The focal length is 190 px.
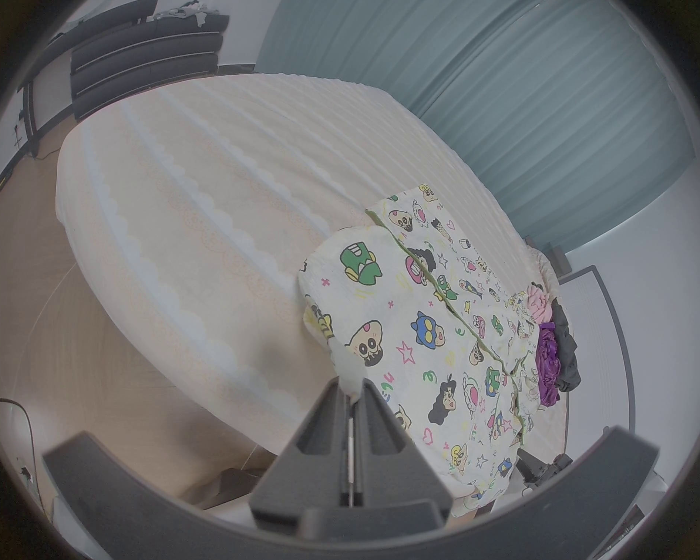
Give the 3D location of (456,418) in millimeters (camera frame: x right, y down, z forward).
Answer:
(133, 173, 187)

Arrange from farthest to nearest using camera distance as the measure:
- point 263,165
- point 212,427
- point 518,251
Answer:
point 518,251
point 263,165
point 212,427

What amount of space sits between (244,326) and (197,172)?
0.559 ft

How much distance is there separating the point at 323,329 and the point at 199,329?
9.4 centimetres

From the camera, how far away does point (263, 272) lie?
154mm

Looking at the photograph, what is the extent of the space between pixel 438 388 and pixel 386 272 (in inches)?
5.70

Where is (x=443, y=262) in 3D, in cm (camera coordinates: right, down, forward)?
(15.0, -2.8, 29.2)

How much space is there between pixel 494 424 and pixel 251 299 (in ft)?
1.284

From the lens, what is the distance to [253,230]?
0.532 ft

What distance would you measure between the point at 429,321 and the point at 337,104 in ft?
1.861

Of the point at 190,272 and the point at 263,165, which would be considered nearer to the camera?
the point at 190,272

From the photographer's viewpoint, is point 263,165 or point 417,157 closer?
point 263,165

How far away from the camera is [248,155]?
194mm

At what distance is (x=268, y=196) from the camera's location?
185mm

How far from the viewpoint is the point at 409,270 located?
9.03 inches

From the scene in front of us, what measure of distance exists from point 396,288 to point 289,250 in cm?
11.9

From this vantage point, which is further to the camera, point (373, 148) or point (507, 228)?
point (507, 228)

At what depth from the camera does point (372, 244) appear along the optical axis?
0.702 ft

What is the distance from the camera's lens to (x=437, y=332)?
22.3 centimetres

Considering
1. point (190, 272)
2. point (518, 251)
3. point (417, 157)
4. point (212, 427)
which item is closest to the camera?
point (212, 427)

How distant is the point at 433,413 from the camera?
172 millimetres

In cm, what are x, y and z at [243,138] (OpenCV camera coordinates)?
(-14.3, -19.0, 20.1)

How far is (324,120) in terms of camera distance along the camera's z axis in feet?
1.059
